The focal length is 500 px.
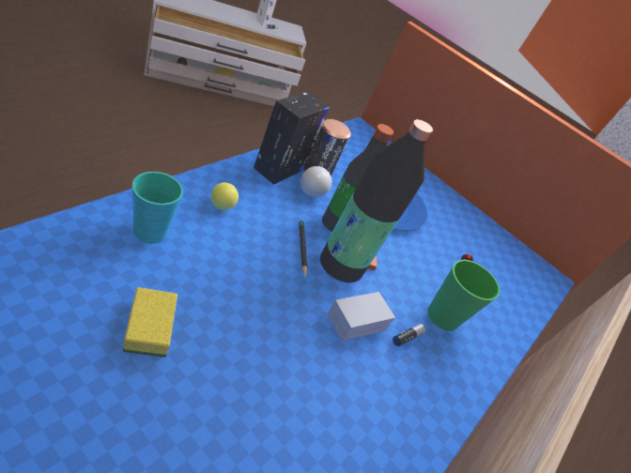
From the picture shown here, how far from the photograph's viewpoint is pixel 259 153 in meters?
1.014

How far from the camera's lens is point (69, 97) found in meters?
2.366

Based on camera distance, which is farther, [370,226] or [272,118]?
[272,118]

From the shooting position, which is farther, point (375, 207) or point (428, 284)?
point (428, 284)

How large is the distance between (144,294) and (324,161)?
50.6 centimetres

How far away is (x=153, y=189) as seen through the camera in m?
0.794

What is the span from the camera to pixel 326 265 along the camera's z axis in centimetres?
89.6

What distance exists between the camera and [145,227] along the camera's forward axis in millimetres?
770

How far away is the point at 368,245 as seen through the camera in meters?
0.836

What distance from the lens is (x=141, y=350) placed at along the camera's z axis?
65.5 cm

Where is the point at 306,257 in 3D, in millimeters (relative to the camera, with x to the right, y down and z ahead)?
(-16, 38, 898)

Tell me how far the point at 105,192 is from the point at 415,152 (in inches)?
64.19

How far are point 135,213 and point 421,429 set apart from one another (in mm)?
540

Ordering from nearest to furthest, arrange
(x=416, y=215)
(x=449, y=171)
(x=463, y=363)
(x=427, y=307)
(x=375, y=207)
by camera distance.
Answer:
(x=375, y=207), (x=463, y=363), (x=427, y=307), (x=416, y=215), (x=449, y=171)

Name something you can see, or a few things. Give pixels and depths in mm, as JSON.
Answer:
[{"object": "block", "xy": [360, 315], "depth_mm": 801}, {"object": "sponge", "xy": [150, 323], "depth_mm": 665}, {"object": "can", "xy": [329, 145], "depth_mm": 1027}, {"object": "battery", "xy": [408, 334], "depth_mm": 840}]

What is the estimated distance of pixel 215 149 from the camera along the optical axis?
2.482 meters

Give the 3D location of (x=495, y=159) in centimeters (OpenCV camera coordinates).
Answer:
(43.2, -18.6, 121.6)

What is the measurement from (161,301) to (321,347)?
0.257 meters
